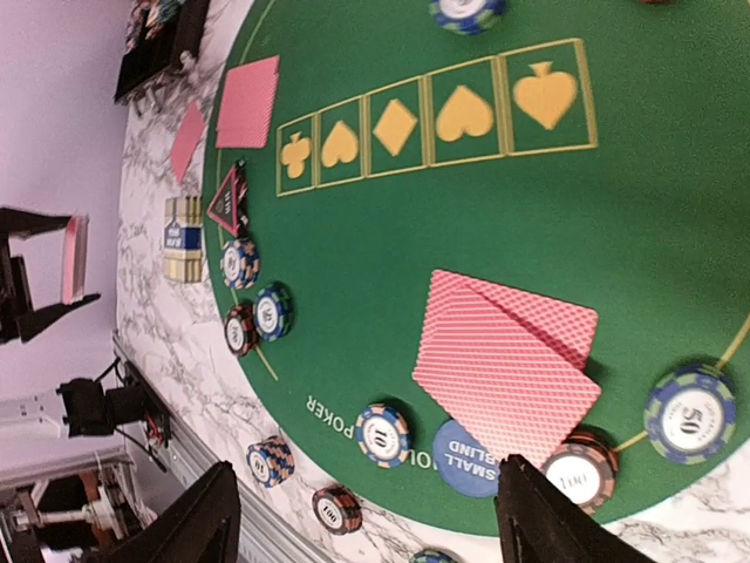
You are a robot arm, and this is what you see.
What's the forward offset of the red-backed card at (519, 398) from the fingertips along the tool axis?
0.073 metres

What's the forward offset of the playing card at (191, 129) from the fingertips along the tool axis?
0.383 metres

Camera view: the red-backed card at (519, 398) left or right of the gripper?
right

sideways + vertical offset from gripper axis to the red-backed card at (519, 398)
0.073 metres to the right, then 0.042 metres down

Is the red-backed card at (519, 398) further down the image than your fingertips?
no

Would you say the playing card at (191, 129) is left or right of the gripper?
left

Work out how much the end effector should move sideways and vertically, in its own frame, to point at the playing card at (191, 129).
0.198 metres to the left, then 0.060 metres up

